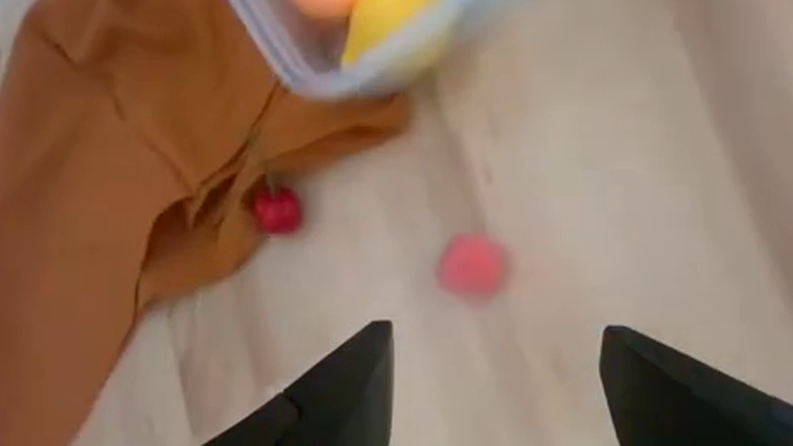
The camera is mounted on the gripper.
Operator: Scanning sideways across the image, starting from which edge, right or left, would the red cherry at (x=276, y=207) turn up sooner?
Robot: left
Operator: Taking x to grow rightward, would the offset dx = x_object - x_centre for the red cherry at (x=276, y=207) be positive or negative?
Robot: negative
